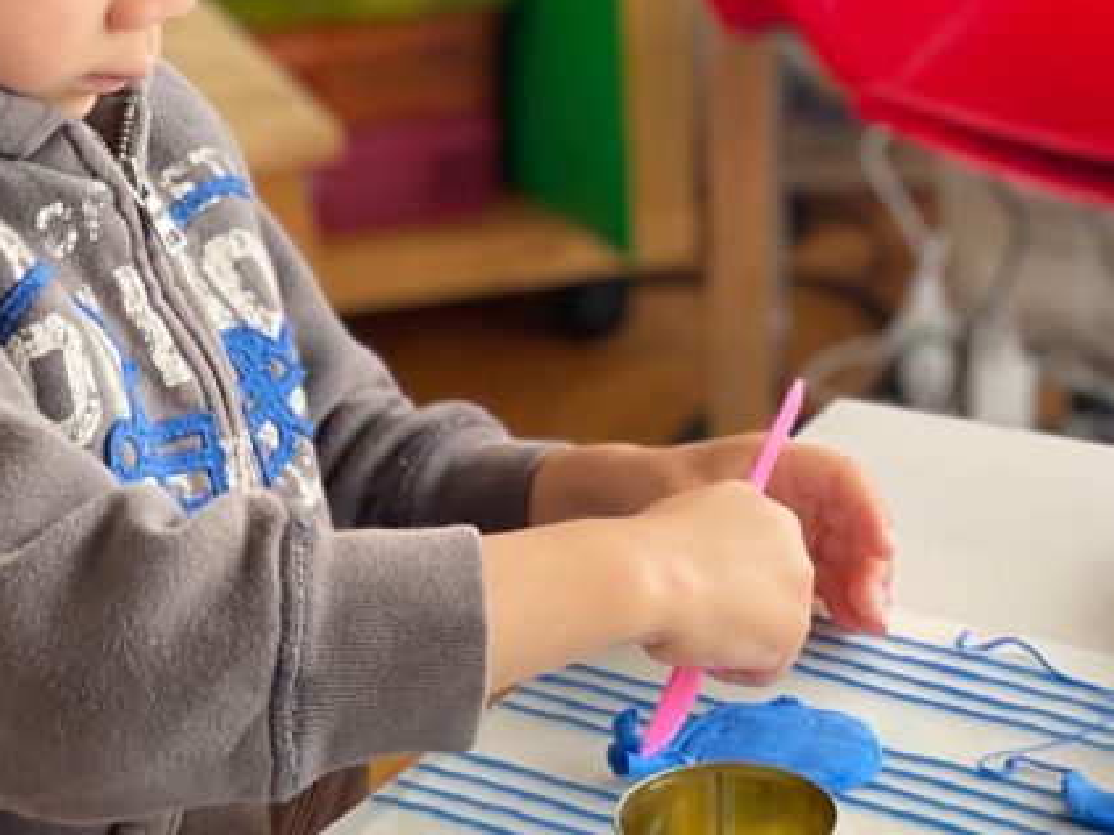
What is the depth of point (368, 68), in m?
2.699
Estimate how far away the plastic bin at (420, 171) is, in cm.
272.5
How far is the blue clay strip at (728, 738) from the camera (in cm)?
99.4
